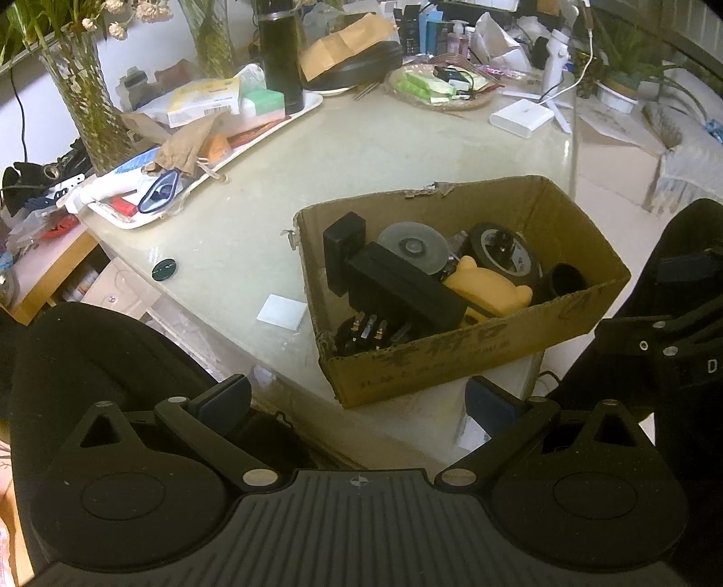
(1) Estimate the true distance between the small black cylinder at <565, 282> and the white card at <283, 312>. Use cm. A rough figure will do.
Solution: 23 cm
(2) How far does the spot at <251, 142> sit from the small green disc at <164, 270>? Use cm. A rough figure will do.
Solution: 24 cm
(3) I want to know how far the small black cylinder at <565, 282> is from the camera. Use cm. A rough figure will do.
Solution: 22 cm
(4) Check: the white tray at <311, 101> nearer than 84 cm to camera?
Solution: yes
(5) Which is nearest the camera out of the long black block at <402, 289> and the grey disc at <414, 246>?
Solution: the long black block
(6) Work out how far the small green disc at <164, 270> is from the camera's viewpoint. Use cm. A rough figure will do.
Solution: 32 cm
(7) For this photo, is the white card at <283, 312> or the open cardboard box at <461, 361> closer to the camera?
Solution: the open cardboard box
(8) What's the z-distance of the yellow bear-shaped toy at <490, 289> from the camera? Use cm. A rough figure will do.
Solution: 22 cm
